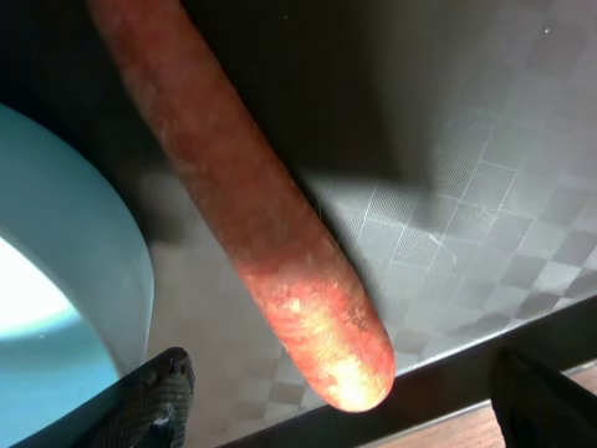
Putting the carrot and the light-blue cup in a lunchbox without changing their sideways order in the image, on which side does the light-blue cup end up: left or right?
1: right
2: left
2
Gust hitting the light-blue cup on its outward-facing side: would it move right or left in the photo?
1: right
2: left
1
